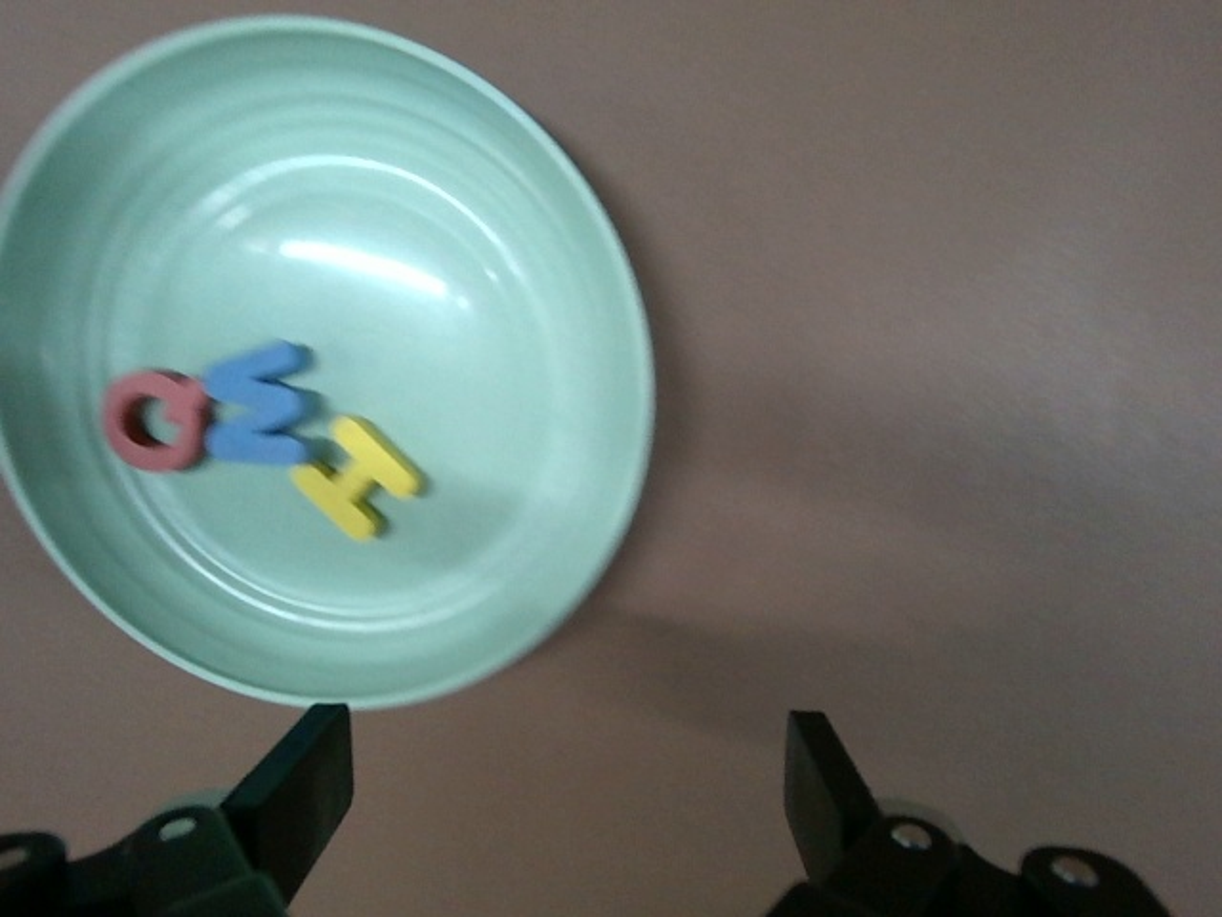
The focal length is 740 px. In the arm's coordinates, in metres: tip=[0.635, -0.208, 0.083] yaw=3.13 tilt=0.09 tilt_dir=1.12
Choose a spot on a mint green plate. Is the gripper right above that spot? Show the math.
Mint green plate: pixel (312, 182)
Going straight down, the gripper lands at: (596, 607)
Gap right in the image ≈ -0.083 m
Gap up in the image ≈ 0.139 m
Image right, in the arm's axes = (cos(yaw), sin(yaw)) = (cos(3.13), sin(3.13)) = (-1.000, 0.012)
Image up, in the arm's axes = (-sin(yaw), cos(yaw)) = (-0.012, -1.000)
Move = gap right · image right + gap up · image up = -0.083 · (-1.000, 0.012) + 0.139 · (-0.012, -1.000) = (0.081, -0.140) m
Target = tip + move = (0.635, -0.208) + (0.081, -0.140) = (0.716, -0.348) m
Distance to move = √(0.081² + (-0.140)²) = 0.162 m
Lined up (within 0.02 m)? 0.162 ≥ 0.02, so no
